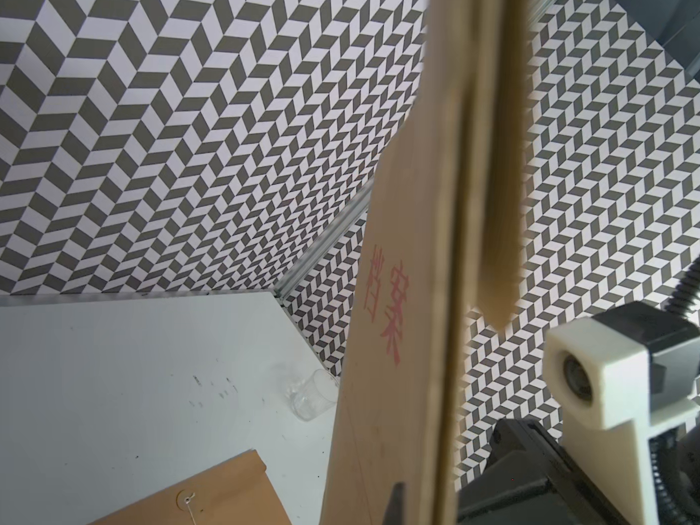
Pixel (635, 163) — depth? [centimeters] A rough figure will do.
59 centimeters
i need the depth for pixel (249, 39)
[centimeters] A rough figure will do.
43 centimeters
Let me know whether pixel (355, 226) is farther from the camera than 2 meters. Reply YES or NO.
NO
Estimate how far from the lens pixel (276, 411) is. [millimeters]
617 millimeters
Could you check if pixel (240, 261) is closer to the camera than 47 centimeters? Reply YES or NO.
NO
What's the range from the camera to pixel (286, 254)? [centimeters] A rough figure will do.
82 centimeters
